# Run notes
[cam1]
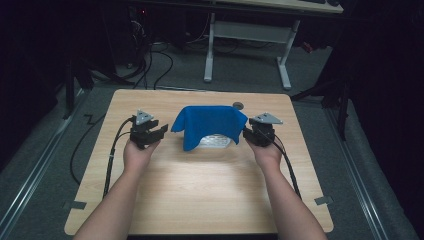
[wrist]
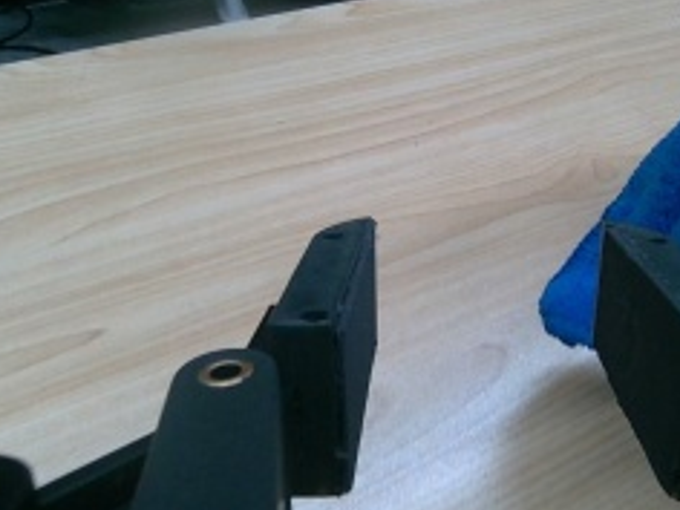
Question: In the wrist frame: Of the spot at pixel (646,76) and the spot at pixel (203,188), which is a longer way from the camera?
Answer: spot at pixel (646,76)

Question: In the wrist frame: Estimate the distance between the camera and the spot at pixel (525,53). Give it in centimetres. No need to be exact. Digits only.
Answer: 32

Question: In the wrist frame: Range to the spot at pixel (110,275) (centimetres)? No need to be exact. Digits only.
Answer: 23

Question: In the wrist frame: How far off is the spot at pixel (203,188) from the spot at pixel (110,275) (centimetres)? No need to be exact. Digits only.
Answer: 5

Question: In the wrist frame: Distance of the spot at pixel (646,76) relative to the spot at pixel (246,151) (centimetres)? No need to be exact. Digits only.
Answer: 21

